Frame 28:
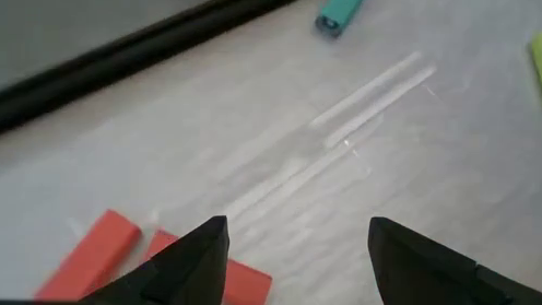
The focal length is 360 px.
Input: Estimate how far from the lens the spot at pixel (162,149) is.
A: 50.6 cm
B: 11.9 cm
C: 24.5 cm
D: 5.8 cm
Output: C
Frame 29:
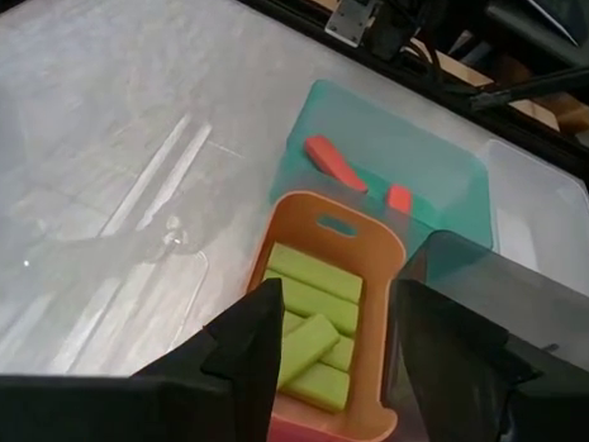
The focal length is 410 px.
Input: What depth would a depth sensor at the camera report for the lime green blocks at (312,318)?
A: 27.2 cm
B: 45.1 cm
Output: A
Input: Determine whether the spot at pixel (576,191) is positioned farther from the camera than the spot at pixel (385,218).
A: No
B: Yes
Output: B
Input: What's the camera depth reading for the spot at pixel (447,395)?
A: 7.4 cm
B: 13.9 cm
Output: A
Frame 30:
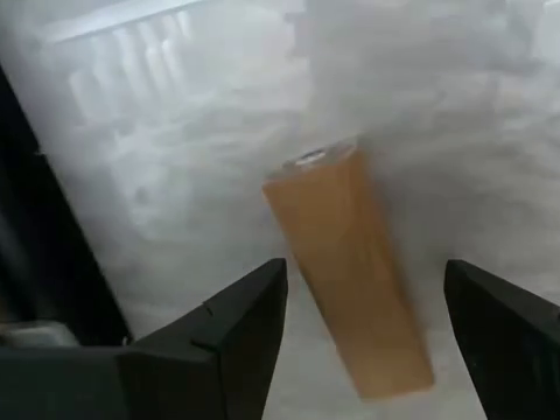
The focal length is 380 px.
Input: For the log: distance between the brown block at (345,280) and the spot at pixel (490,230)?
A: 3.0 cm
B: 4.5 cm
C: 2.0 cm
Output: B
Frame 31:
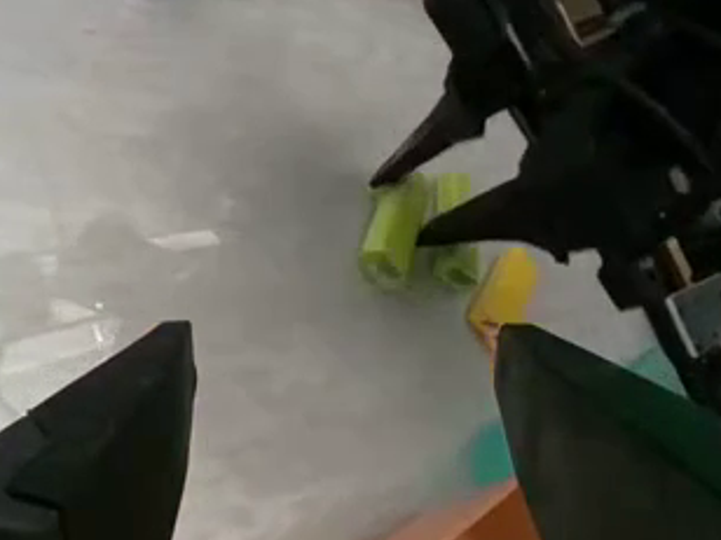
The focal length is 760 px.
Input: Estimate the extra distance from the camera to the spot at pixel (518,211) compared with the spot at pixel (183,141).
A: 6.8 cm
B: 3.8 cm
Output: A
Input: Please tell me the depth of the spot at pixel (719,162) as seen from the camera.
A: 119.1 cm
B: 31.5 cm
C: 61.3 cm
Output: B
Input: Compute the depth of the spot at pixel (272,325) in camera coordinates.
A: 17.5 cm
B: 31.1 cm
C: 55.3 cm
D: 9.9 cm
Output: B
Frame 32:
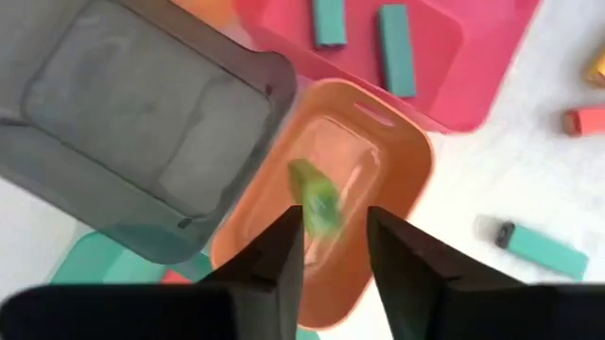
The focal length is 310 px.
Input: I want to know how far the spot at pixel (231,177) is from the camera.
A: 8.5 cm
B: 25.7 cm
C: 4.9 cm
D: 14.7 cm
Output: B
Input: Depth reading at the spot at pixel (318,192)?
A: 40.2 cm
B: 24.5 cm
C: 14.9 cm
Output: B
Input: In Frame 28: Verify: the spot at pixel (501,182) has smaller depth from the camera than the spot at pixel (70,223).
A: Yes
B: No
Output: B
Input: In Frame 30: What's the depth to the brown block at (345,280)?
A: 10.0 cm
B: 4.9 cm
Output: A
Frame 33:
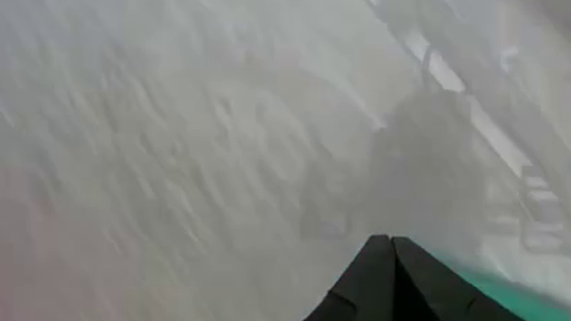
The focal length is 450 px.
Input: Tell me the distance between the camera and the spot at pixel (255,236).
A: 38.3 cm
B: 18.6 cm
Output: B
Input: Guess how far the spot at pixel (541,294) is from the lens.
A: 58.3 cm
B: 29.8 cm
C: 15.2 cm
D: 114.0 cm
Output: C
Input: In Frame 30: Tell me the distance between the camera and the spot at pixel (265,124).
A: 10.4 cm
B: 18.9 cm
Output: A
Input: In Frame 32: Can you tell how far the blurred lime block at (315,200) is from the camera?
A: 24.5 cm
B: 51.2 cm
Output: A
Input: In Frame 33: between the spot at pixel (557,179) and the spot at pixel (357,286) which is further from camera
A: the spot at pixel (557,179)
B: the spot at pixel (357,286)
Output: A
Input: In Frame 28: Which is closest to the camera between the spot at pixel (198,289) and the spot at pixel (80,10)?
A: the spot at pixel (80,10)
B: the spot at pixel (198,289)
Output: B
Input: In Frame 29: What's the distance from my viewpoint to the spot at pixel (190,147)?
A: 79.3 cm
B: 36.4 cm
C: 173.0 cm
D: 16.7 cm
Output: B
